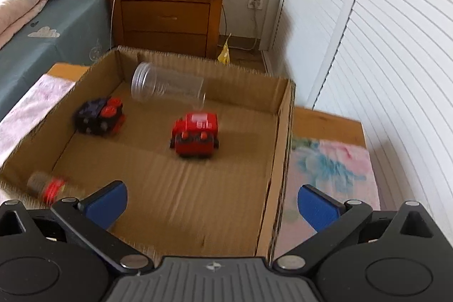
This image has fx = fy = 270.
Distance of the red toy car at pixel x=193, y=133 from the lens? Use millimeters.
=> 291mm
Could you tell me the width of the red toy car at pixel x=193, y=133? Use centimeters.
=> 5.0cm
